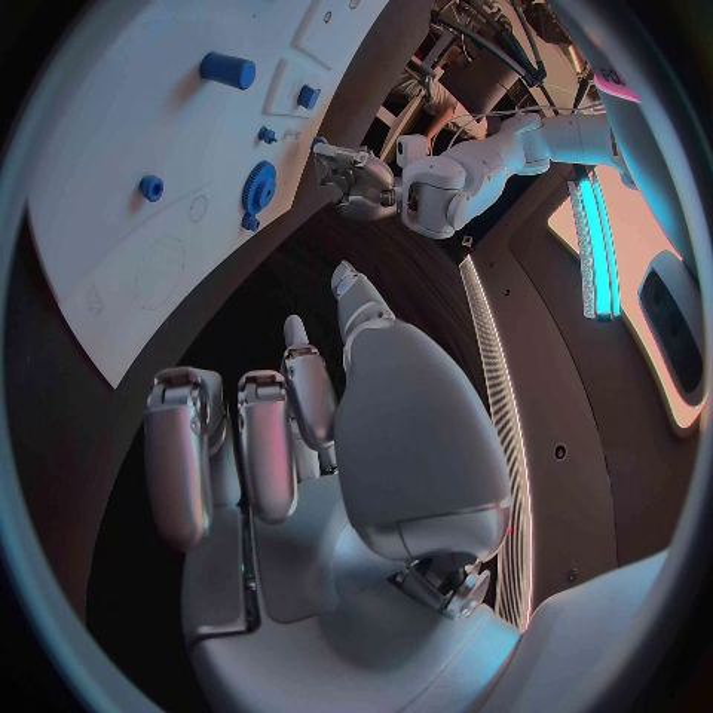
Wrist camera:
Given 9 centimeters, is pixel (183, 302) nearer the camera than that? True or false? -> false
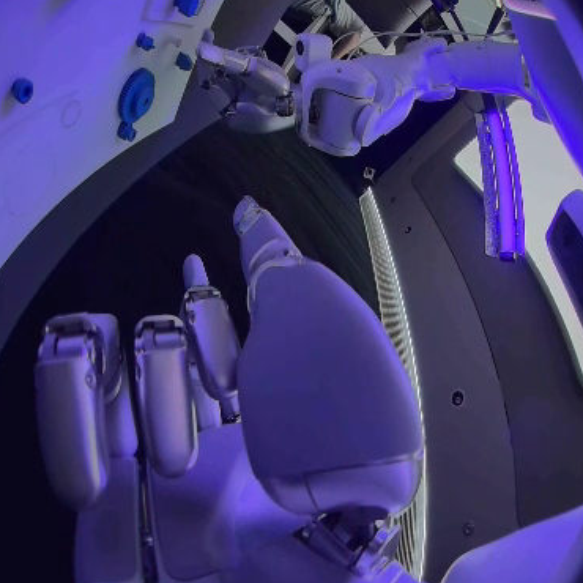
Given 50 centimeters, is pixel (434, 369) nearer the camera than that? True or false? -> false
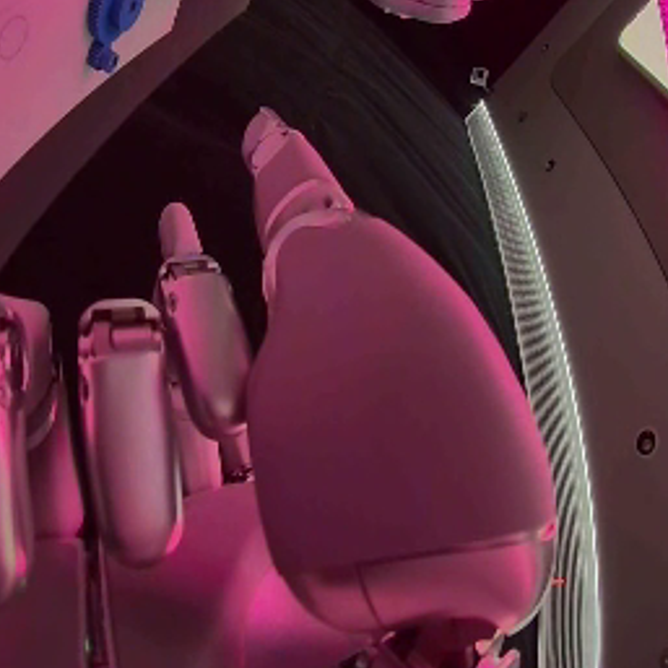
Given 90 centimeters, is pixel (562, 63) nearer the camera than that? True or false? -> false
